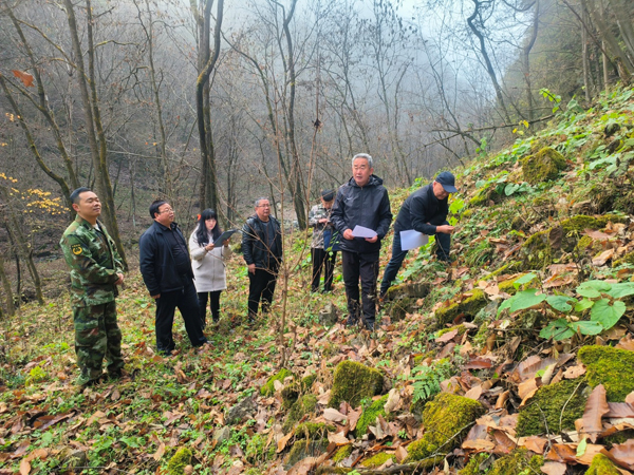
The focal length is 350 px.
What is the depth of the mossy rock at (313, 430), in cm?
268.9
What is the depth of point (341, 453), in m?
2.40
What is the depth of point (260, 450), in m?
2.93
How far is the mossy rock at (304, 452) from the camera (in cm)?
257.4
